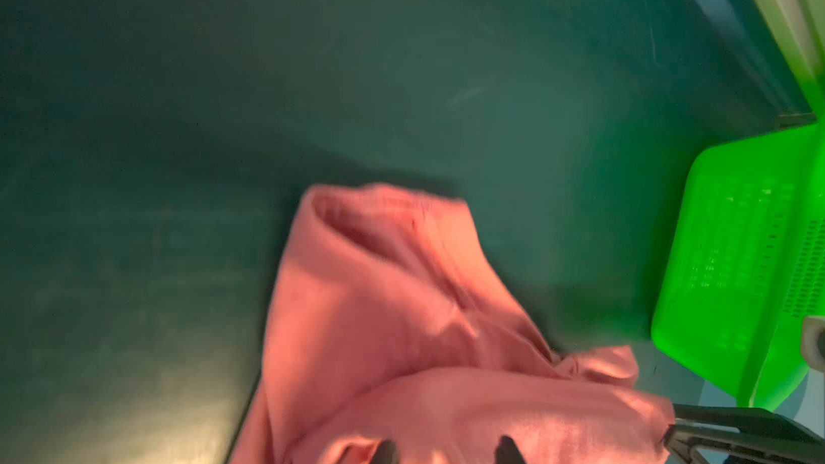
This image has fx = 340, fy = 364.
Input: depth of the green perforated basket at [754, 249]
In inches, please. Roughly is fine.
Output: 10 inches.
Input: How far forward, along the gripper's axis, is the pink cloth at [412, 317] from the tips of the jaws? In inches, please. Roughly is fine.
Output: 3 inches.
Input: Which direction and how far sideways to align the fingertips with the green perforated basket at [754, 249]? In inches, please. Roughly is fine.
Output: Right 9 inches.
